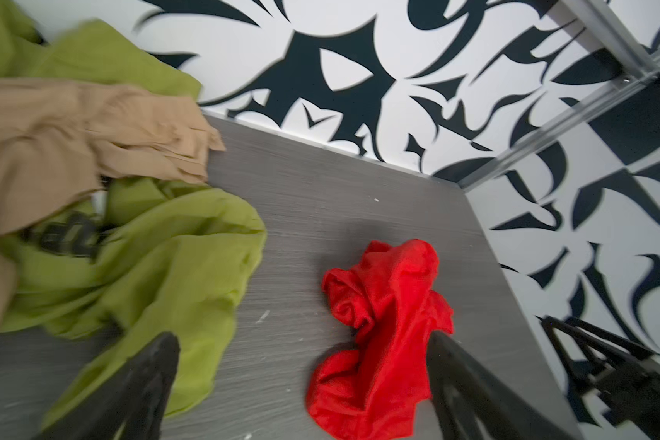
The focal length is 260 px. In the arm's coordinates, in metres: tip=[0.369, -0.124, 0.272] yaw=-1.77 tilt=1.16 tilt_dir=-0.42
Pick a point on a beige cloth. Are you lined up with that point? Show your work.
Beige cloth: at (19, 141)
Spot straight below the gripper: (201, 385)
Gap right in the picture ≈ -0.211 m
Gap up in the picture ≈ 0.182 m
Picture right, in the arm's axes = (cos(yaw), sin(yaw)) = (cos(-1.77), sin(-1.77)) = (-0.198, -0.980)
Picture up, in the arm's axes = (-sin(yaw), cos(yaw)) = (0.980, -0.198)
Move = gap right · picture right + gap up · picture up = -0.211 · (-0.198, -0.980) + 0.182 · (0.980, -0.198) = (0.220, 0.171) m
Target = tip + move = (0.369, -0.124) + (0.220, 0.171) = (0.589, 0.047) m
Length of the move = √(0.220² + 0.171²) = 0.279 m
Lined up (within 0.02 m)? 0.279 ≥ 0.02, so no
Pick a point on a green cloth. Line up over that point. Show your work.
Green cloth: at (89, 286)
Spot straight below the gripper: (201, 385)
Gap right in the picture ≈ -0.111 m
Gap up in the picture ≈ 0.070 m
Picture right, in the arm's axes = (cos(yaw), sin(yaw)) = (cos(-1.77), sin(-1.77)) = (-0.198, -0.980)
Picture up, in the arm's axes = (-sin(yaw), cos(yaw)) = (0.980, -0.198)
Move = gap right · picture right + gap up · picture up = -0.111 · (-0.198, -0.980) + 0.070 · (0.980, -0.198) = (0.091, 0.095) m
Target = tip + move = (0.369, -0.124) + (0.091, 0.095) = (0.460, -0.029) m
Length of the move = √(0.091² + 0.095²) = 0.132 m
Already lined up (within 0.02 m)? 0.132 ≥ 0.02, so no
